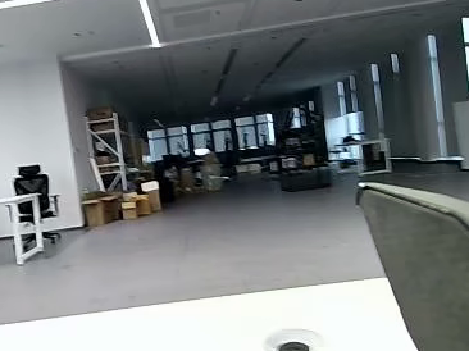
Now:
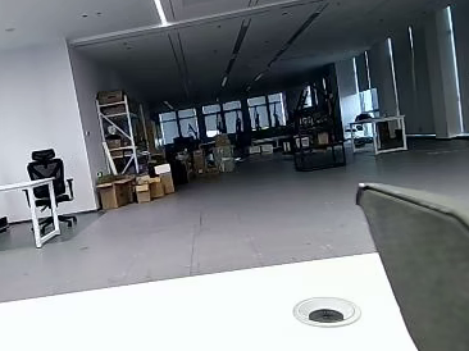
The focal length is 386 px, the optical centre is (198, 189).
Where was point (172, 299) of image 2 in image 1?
[146, 328]
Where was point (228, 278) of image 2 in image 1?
[204, 306]
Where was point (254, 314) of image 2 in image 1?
[225, 346]
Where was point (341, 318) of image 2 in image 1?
out of view
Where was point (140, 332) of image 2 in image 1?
out of view
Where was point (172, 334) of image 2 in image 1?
out of view
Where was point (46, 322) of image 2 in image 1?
out of view
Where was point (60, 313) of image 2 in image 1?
[33, 341]
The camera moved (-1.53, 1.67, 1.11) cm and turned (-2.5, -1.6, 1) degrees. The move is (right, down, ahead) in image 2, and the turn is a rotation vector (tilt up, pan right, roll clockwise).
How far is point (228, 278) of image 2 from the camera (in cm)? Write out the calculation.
Same point in image 1: (204, 306)
Lens distortion: small
Corrected for the turn = (204, 306) rotated by (2.5, 1.6, -1) degrees = (217, 288)
Disparity in x = 217 - 228 = -11 px
Pixels from centre = 217 - 198 = 19 px
Depth = (focal length * move right - pixels from centre * move ahead) / disparity = (386 * (-1.53) - 19 * 1.11) / (-11) = (-590.58 - 21.09) / (-11) = -611.67 / (-11) = 55.6 cm
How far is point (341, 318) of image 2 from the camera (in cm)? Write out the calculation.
Same point in image 1: out of view, so can't triangulate
Depth by eye ~ 38.2 cm
